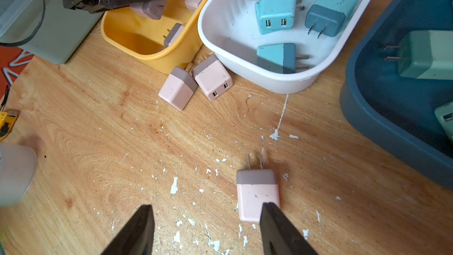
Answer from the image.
distance from fingertips to the dark blue plastic tray @ (379, 129)? Measure in centimeters. Tell me briefly. My estimate: 15.8 cm.
What is the fingertip distance to the white plastic tray @ (234, 38)? Measure in centimeters. Tell me briefly. 24.8 cm, roughly.
The lone pink plug is to the right of the end effector, true? Reply YES or NO. YES
What forward distance along the gripper's axis separates the fingertips from the lone pink plug? Measure in centimeters. Tell me briefly. 7.1 cm in the pointing direction.
gripper-frame offset to the light blue plugs? Measure in centimeters. Use a full sentence. I'd say 7.9 cm to the right, 8.5 cm up and 18.7 cm forward.
